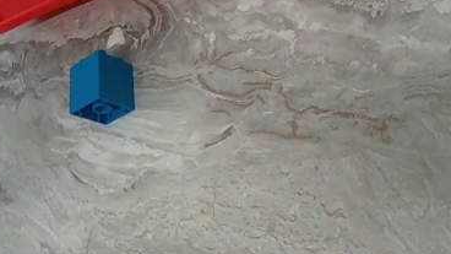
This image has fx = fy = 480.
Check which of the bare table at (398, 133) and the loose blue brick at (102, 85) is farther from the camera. the loose blue brick
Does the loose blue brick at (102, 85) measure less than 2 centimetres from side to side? no
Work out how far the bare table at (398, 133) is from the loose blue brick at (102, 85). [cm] approx. 20.2 centimetres
